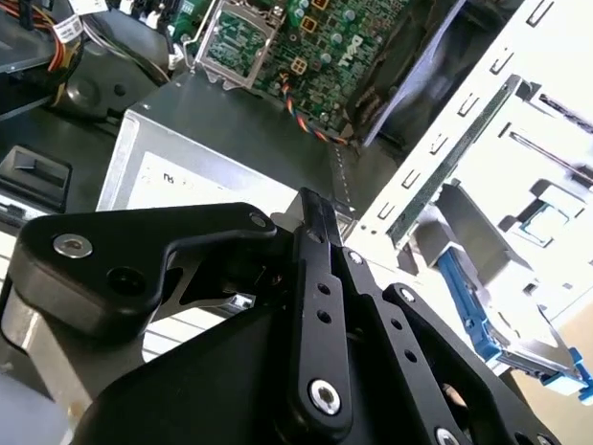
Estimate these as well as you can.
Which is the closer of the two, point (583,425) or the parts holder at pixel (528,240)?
The parts holder at pixel (528,240).
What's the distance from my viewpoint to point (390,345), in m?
0.082 m.
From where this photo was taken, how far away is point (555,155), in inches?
14.2 in.
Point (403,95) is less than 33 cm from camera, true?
Yep.
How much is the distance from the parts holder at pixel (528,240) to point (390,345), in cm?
39.6 cm.
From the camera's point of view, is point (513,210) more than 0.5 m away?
Nope.
